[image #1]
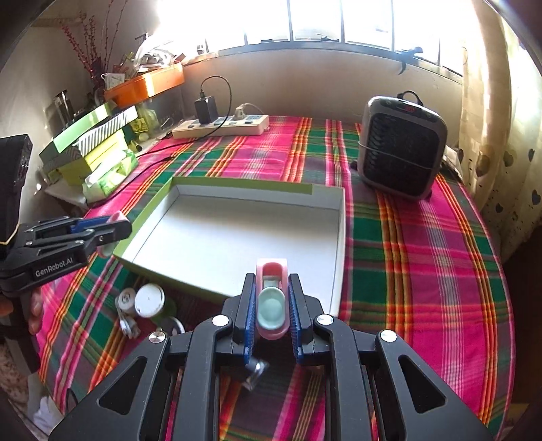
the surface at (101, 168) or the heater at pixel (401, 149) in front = the heater at pixel (401, 149)
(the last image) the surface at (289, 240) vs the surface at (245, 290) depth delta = 12 cm
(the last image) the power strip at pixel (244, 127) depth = 42 cm
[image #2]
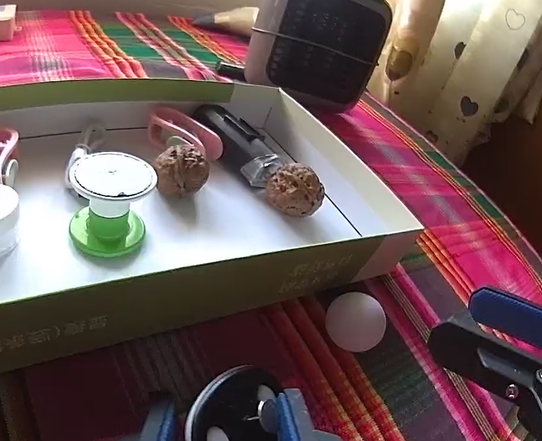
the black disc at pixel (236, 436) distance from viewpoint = 10 cm
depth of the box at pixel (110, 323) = 11 cm
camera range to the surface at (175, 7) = 57 cm
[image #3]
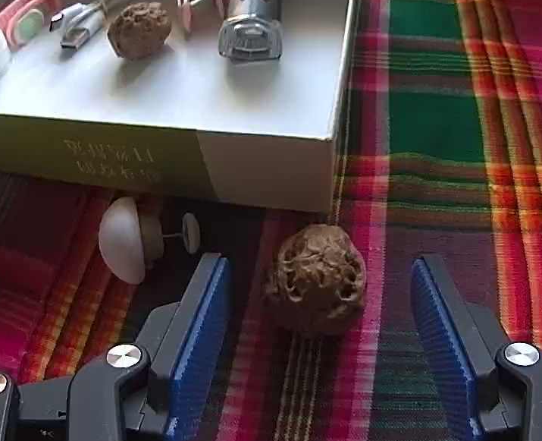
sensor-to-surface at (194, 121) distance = 18 cm
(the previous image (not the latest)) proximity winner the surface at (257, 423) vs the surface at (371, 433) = the surface at (257, 423)
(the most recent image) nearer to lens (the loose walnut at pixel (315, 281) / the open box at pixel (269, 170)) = the loose walnut
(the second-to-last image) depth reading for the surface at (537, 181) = 88 cm
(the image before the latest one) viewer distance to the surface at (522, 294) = 28 cm
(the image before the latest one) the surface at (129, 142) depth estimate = 22 cm
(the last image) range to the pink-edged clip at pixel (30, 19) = 22 cm
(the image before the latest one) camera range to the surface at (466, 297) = 24 cm
